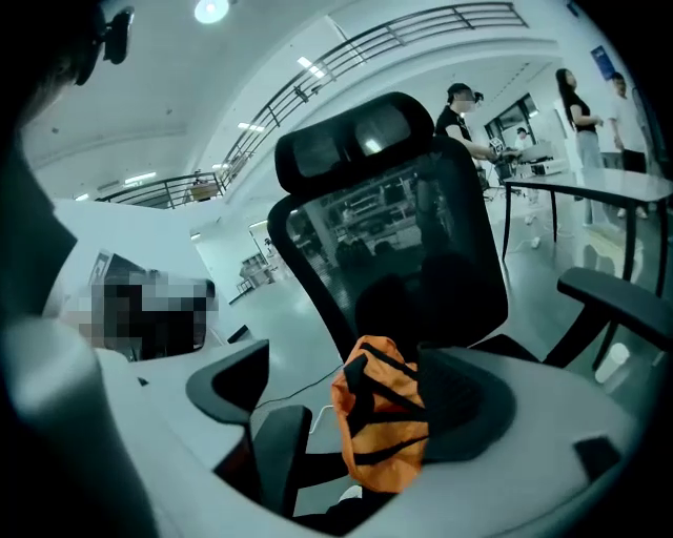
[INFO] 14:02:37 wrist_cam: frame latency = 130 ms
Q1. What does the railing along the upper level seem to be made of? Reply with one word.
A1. Metal

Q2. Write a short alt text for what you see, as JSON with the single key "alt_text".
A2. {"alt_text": "Fisheye view of a black office chair with an orange and black bag on its seat, in a bright room with people standing in the background"}

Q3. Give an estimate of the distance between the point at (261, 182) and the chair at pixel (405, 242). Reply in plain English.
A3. The point at (261, 182) and the chair at pixel (405, 242) sit about 3.98 metres from each other.

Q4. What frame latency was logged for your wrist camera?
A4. 130 ms

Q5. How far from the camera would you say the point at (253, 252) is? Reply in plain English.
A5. The scene depth at the point at (253, 252) is 5.90 metres.

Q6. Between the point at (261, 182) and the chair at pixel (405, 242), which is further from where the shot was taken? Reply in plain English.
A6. Comparing how far the chair at pixel (405, 242) and the point at (261, 182) are from the camera, the farther is the point at (261, 182).

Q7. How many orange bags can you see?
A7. Just one

